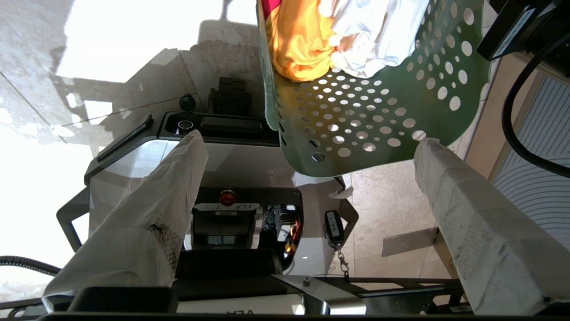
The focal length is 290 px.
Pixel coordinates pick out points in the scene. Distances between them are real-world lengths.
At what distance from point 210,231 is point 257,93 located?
336 millimetres

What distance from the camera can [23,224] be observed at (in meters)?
0.85

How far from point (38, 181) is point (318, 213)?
73.6 cm

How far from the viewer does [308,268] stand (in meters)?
0.71

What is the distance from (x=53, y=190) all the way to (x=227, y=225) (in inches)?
21.03

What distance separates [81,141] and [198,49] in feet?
1.25

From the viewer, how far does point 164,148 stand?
0.43 meters

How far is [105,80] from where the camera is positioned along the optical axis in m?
0.62

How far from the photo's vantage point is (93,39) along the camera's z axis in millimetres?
561

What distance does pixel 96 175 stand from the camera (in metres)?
0.45

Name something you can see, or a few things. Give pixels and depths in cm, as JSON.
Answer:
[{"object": "red button", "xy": [227, 196], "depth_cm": 51.3}]

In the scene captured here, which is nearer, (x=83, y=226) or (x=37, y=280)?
(x=83, y=226)

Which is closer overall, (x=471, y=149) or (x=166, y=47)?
(x=166, y=47)

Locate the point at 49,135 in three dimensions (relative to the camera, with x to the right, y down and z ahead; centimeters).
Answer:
(-55.7, -6.8, 68.5)

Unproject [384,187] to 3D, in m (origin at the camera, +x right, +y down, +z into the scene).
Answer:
(0.336, 0.079, 0.984)

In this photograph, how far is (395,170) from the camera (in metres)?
0.94

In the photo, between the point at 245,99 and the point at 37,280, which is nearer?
the point at 245,99

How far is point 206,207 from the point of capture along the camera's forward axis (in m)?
0.54
